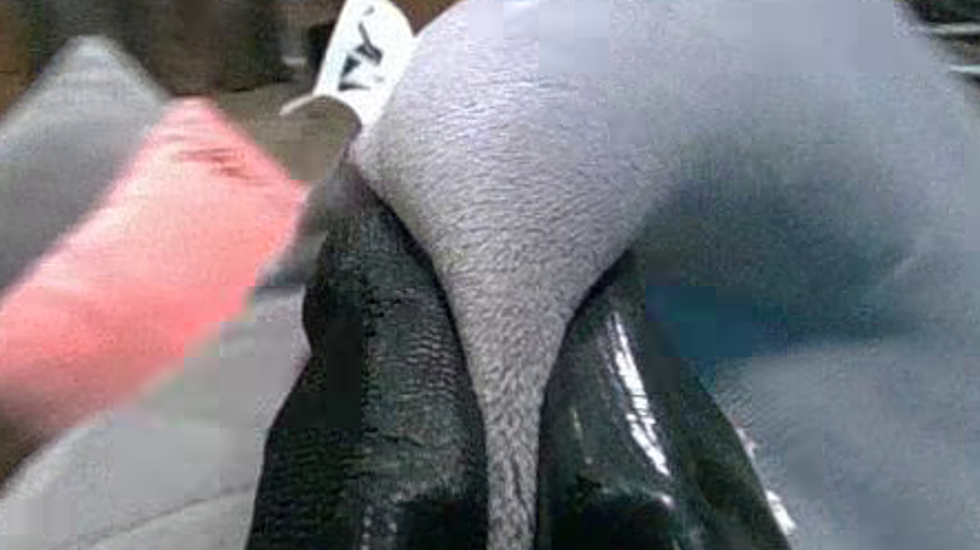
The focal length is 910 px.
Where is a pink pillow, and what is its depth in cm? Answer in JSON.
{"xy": [158, 267], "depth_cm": 56.9}
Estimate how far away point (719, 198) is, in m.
0.088
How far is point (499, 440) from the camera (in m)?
0.063
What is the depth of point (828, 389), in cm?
10.3
